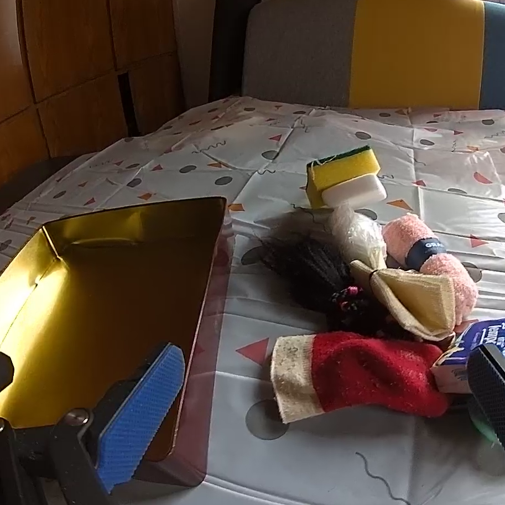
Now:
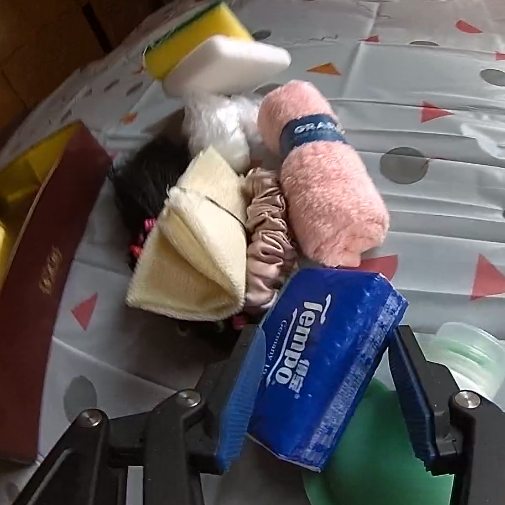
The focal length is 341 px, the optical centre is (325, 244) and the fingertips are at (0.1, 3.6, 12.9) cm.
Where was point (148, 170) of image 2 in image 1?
[315, 253]
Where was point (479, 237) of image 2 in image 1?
out of view
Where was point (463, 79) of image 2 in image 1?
[488, 220]
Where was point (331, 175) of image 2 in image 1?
[458, 271]
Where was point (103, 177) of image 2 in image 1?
[231, 252]
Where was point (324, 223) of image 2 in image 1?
[461, 294]
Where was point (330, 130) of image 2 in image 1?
[443, 247]
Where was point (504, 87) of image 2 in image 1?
out of view
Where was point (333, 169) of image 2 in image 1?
[457, 268]
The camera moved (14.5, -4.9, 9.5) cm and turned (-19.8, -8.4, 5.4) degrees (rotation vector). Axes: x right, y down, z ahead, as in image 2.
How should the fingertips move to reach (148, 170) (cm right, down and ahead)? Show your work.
Same point in image 1: (315, 253)
Lens distortion: too large to triangulate
Depth by eye ≈ 19.7 cm
Right of the camera ≈ -11.5 cm
Down from the camera ≈ -4.9 cm
Offset = (right, down, depth) − fingertips = (-11.5, -4.9, 19.7) − (0.1, 3.6, 12.9) = (-11.6, -8.5, 6.8) cm
Would the fingertips close on that exact spot? no
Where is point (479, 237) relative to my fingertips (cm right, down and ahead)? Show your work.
Same point in image 1: out of view, so can't triangulate
Depth by eye ≈ 16.5 cm
Right of the camera ≈ 8.0 cm
Down from the camera ≈ -0.4 cm
Offset = (right, down, depth) − fingertips = (8.0, -0.4, 16.5) − (0.1, 3.6, 12.9) = (7.9, -4.0, 3.6) cm
Would the fingertips close on that exact spot? no
